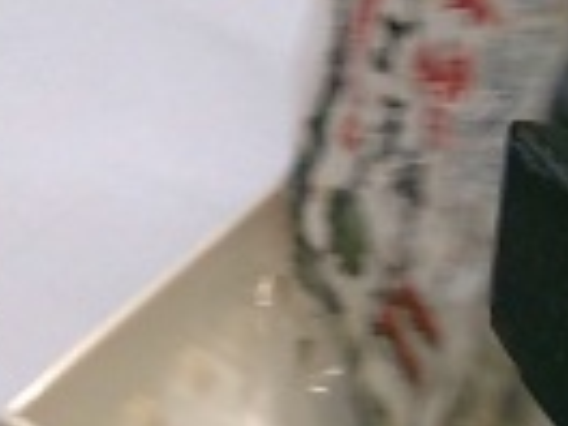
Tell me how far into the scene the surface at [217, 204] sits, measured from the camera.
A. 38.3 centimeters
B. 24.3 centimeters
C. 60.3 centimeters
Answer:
A.
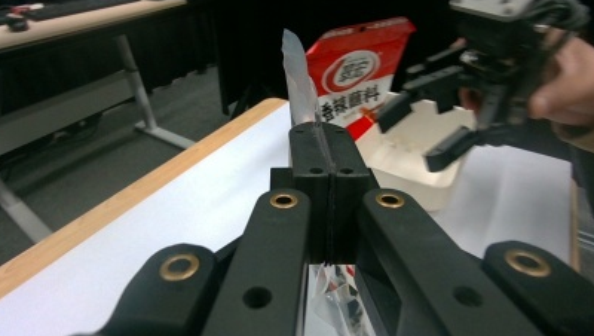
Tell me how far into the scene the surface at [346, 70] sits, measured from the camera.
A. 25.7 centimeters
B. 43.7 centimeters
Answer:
B.
